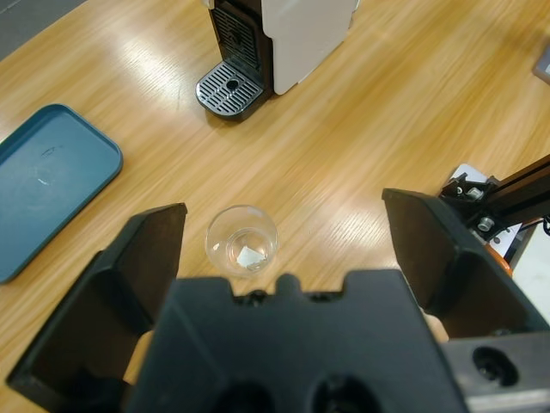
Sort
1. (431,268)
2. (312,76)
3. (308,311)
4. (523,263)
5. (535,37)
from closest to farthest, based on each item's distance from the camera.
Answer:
(308,311), (431,268), (523,263), (312,76), (535,37)

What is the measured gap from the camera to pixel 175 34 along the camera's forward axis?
43.1 cm

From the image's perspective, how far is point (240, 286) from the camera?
322 millimetres

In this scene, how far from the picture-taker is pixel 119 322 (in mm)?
78

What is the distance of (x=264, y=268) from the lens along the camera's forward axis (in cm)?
32.8

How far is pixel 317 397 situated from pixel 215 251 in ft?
1.002

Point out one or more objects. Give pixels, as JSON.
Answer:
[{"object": "glass", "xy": [242, 241]}]

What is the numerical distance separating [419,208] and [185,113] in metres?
0.390

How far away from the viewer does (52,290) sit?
0.313 m

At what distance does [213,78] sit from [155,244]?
0.360 meters

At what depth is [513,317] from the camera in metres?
0.060

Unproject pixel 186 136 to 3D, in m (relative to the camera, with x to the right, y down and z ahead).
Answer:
(-0.139, -0.128, 0.378)

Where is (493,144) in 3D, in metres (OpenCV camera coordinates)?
(0.324, -0.119, 0.384)

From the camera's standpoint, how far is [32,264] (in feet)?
1.050

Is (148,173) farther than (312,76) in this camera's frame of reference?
No

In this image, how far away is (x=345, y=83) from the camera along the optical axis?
41.1cm

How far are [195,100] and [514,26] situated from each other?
60.9 cm

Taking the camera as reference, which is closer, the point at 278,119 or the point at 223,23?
the point at 223,23
